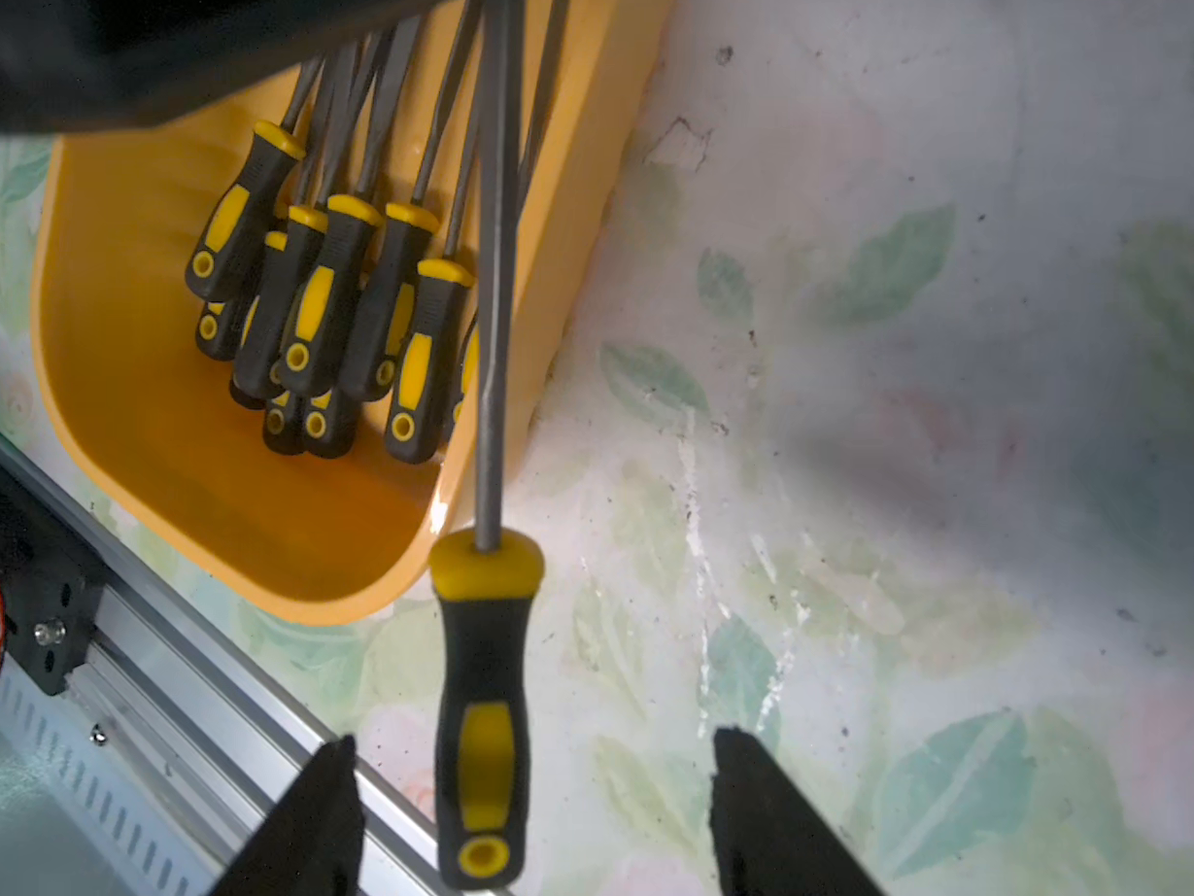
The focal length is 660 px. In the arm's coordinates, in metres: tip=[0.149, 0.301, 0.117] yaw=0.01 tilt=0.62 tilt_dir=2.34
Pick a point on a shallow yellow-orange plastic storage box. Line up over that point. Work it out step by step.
Shallow yellow-orange plastic storage box: pixel (312, 532)
Where the gripper would land: (524, 745)
Gap right in the image: about -0.104 m
Gap up in the image: about 0.004 m
Image right, in the arm's axes = (cos(yaw), sin(yaw)) = (cos(0.01), sin(0.01)) = (1.000, 0.010)
Image up, in the arm's axes = (-sin(yaw), cos(yaw)) = (-0.010, 1.000)
Move = gap right * image right + gap up * image up = -0.104 * (1.000, 0.010) + 0.004 * (-0.010, 1.000) = (-0.104, 0.003) m
Target = tip + move = (0.149, 0.301) + (-0.104, 0.003) = (0.045, 0.304) m
Length of the move = sqrt((-0.104)^2 + 0.003^2) = 0.104 m
Lined up before moving (within 0.02 m)? 0.104 >= 0.02, so no
